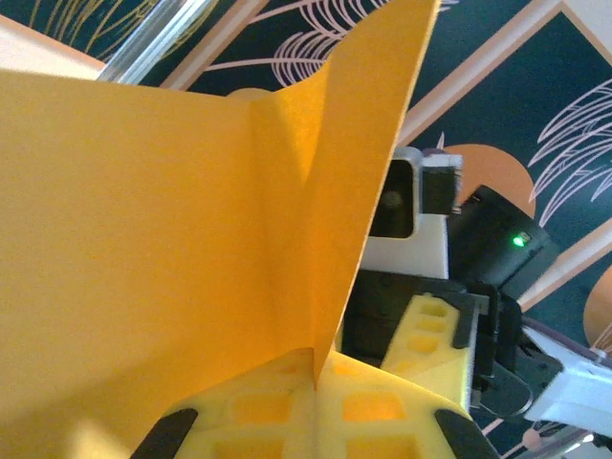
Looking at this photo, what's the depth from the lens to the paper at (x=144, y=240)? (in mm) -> 136 millimeters, roughly.
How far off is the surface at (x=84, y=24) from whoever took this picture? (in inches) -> Around 23.0 inches.
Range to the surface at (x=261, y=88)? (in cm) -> Looks like 69.4 centimeters.
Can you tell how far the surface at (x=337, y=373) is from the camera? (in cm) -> Looks like 7.7 centimeters.
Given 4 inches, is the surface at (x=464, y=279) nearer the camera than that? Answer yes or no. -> No.
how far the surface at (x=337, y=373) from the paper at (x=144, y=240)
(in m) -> roughly 0.091 meters
